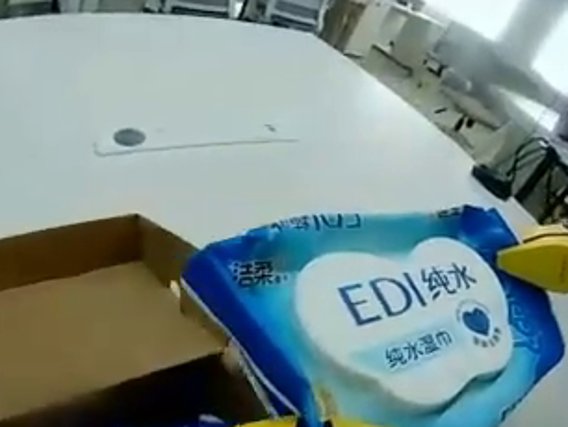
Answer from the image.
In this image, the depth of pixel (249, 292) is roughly 12.0 centimeters.
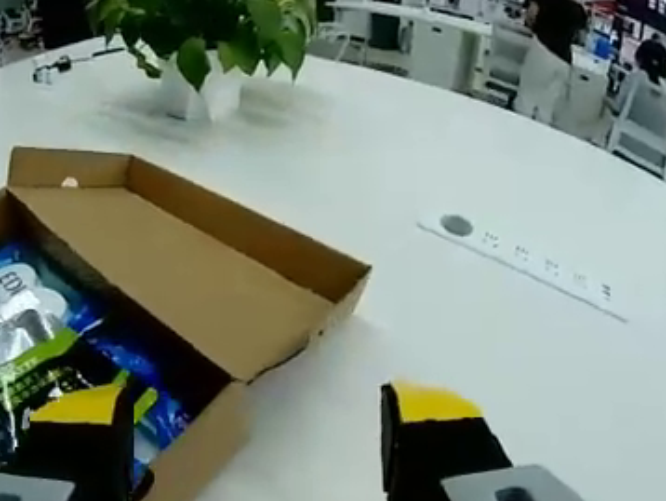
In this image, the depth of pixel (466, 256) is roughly 41.0 centimeters.
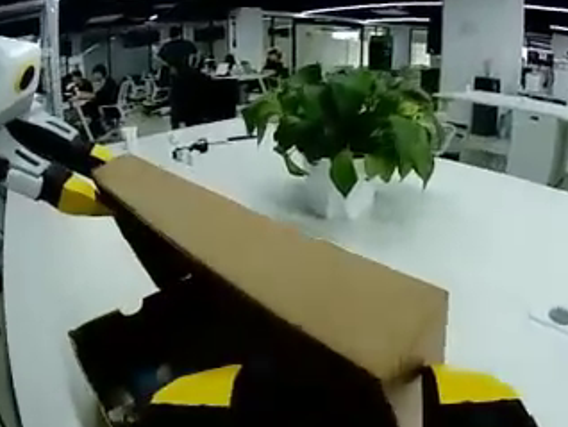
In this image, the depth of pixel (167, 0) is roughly 565.0 centimeters.
